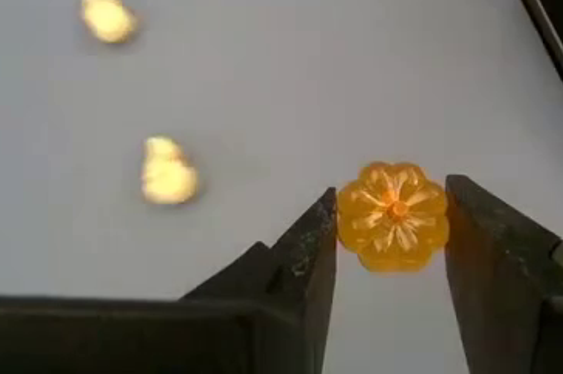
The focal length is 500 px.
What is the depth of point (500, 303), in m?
0.068
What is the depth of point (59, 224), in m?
0.172
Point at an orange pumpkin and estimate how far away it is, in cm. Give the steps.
Location: (393, 217)
Edges: (393, 163), (393, 272)
Size in the image = 272 - 163 = 109 px
Real size ≈ 2.2 cm
Depth = focal length · real size / size in the image = 500 · 2.2 / 109 = 10.1 cm
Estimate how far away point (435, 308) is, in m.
0.163
